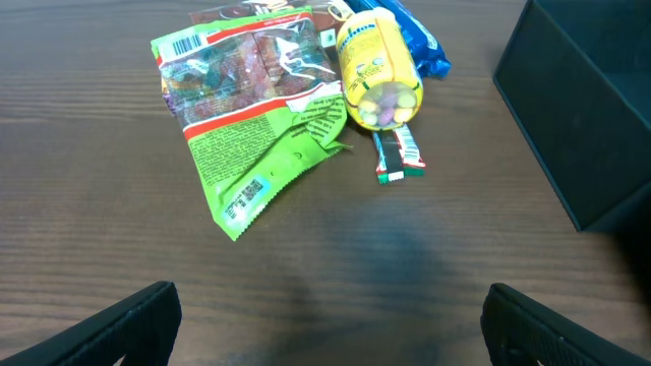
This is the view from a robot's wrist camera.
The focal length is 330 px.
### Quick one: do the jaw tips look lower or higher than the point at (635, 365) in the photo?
Higher

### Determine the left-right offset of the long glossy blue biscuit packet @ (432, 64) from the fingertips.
10.4 centimetres to the right

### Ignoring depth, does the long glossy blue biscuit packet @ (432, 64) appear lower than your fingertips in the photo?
No

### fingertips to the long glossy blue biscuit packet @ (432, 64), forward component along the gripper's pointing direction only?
Around 27.2 centimetres

